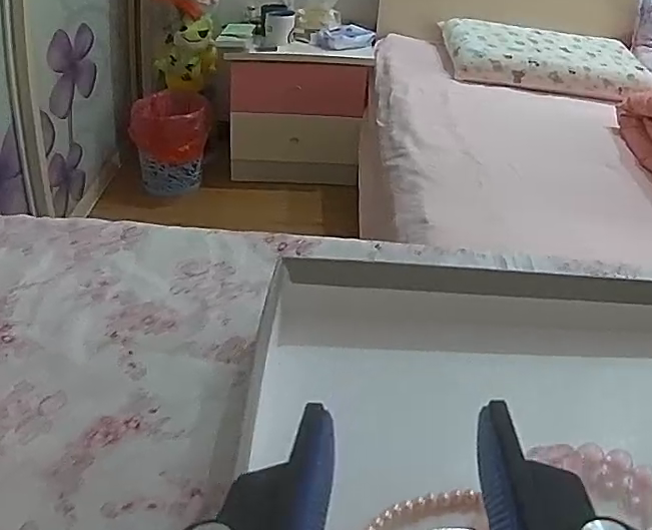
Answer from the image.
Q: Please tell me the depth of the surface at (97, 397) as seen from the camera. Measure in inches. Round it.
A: 10 inches
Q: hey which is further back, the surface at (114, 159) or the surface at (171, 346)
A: The surface at (114, 159)
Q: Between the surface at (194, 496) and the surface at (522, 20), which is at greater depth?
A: The surface at (522, 20)
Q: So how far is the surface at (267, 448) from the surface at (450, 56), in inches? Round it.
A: 68 inches
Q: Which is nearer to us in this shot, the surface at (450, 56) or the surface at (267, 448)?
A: The surface at (267, 448)
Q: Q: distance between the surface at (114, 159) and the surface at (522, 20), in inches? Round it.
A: 59 inches
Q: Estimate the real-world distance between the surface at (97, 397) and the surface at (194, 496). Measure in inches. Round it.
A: 3 inches
